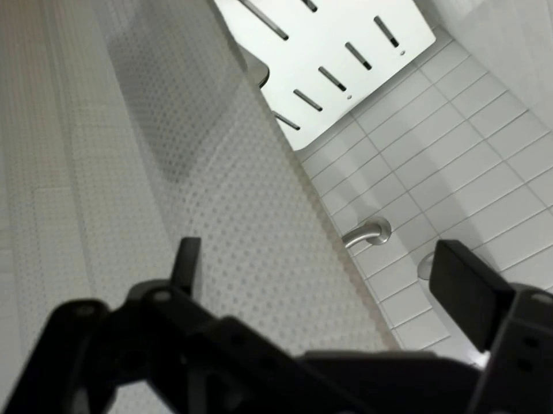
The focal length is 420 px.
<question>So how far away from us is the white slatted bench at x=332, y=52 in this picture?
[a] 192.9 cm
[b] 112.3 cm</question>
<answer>b</answer>
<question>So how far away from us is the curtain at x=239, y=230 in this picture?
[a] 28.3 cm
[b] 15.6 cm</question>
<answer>a</answer>
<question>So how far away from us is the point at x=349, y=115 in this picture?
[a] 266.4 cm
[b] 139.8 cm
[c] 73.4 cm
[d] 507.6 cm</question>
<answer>b</answer>
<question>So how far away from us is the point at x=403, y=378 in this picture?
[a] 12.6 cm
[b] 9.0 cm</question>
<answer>b</answer>
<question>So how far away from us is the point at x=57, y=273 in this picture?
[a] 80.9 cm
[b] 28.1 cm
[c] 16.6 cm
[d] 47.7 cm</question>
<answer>d</answer>
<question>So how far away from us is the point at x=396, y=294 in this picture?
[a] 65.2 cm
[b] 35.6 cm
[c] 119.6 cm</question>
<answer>c</answer>
